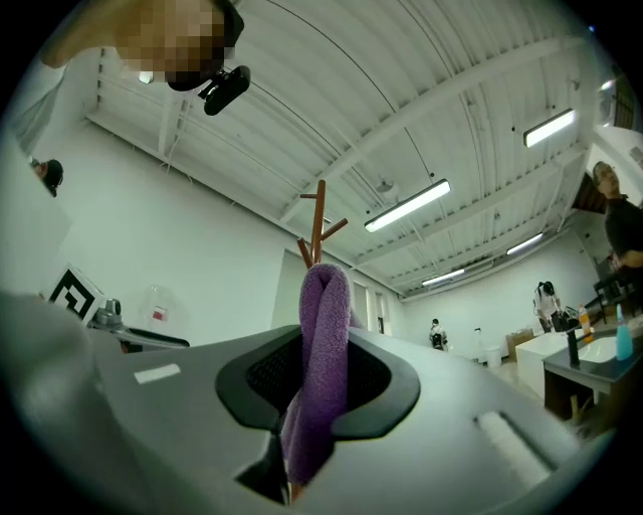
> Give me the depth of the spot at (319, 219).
roughly 0.46 meters
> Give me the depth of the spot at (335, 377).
roughly 0.06 meters
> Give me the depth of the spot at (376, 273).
roughly 3.57 meters
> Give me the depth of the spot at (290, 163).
roughly 1.58 meters
